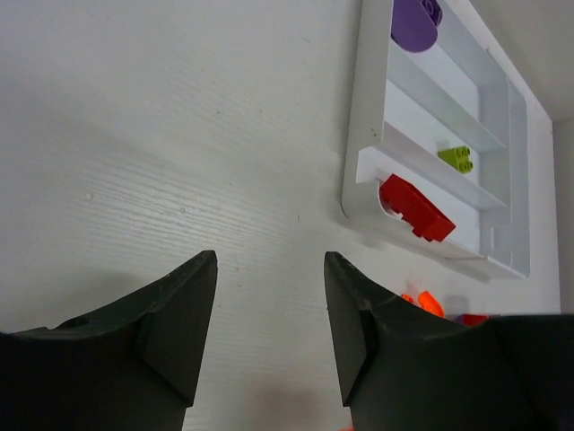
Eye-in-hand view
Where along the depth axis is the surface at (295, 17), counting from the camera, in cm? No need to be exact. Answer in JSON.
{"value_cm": 28}
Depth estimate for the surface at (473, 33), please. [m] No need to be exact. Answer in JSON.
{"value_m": 0.51}
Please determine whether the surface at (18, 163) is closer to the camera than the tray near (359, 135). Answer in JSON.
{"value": true}
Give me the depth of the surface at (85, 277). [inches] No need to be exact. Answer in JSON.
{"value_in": 7}
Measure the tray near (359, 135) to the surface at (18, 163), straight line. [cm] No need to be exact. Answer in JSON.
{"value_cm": 23}
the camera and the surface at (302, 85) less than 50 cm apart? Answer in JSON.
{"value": true}
